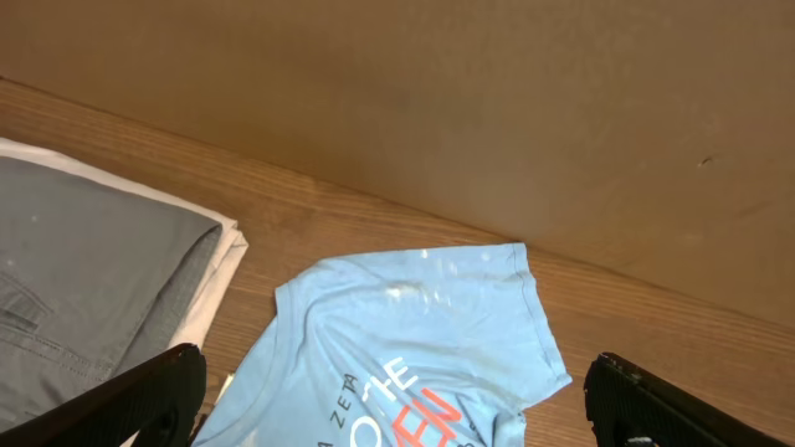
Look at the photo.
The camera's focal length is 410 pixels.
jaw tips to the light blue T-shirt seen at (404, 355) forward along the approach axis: 27 cm
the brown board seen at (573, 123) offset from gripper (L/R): right: 15 cm
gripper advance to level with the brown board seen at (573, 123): 28 cm
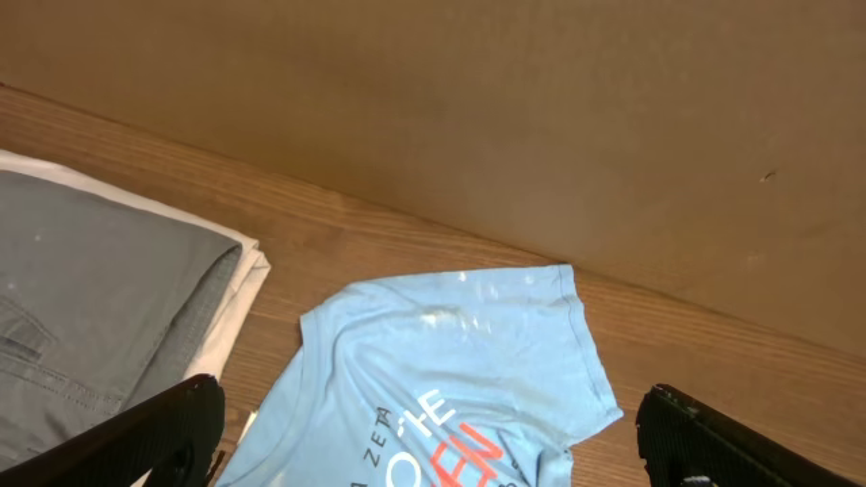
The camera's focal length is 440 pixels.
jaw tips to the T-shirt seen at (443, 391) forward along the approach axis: 26 cm
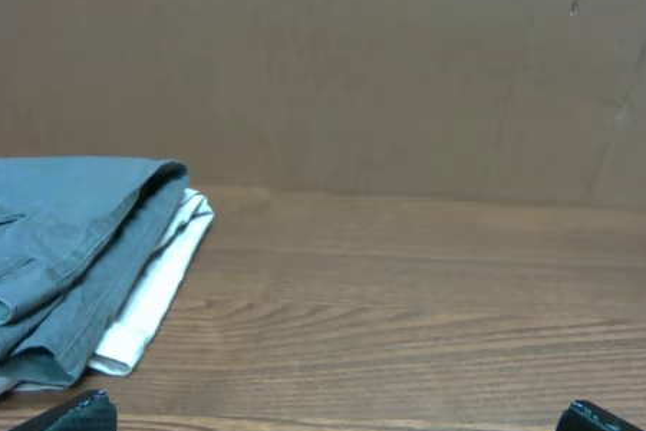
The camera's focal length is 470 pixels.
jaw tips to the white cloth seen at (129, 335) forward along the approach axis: 20 cm
